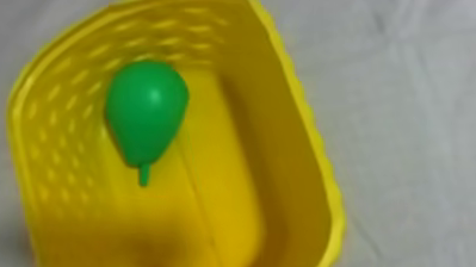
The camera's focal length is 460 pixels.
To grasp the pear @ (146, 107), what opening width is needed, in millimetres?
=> 65
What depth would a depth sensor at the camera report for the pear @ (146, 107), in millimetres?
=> 353
